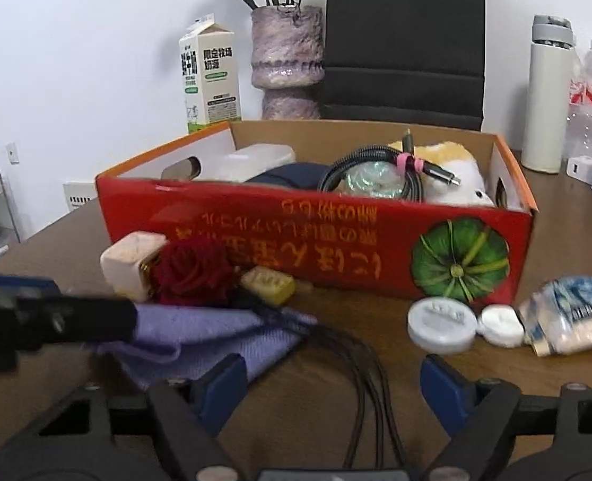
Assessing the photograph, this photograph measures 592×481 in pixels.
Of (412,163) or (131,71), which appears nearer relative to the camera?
(412,163)

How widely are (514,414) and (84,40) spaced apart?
121.8cm

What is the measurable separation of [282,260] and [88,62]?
1.03 m

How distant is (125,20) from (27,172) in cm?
80.0

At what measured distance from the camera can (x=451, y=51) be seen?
50.2 centimetres

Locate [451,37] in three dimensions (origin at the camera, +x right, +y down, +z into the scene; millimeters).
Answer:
(219, -302, 491)

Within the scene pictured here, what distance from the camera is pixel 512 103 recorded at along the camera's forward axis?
1.925 feet

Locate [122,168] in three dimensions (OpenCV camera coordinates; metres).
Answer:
(-0.157, -0.066, 0.329)

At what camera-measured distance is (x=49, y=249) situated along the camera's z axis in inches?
14.27

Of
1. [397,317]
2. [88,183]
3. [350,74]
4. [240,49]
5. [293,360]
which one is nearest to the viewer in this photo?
[293,360]

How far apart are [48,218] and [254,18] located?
118.3 cm

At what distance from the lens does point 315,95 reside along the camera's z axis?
26.09 inches

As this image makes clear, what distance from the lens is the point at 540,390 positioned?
163 mm

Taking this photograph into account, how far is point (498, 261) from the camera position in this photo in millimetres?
202

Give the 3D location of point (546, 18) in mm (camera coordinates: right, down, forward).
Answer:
(328, -314, 395)

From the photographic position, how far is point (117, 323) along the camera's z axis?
0.14 m

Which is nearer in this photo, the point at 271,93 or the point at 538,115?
the point at 538,115

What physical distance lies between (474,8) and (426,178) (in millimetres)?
351

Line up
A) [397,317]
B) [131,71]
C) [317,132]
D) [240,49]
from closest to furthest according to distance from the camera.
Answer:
[397,317] < [317,132] < [240,49] < [131,71]

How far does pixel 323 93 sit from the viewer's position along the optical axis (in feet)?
2.02

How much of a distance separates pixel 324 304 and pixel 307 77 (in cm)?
48.9

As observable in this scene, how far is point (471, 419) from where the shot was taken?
6.9 cm
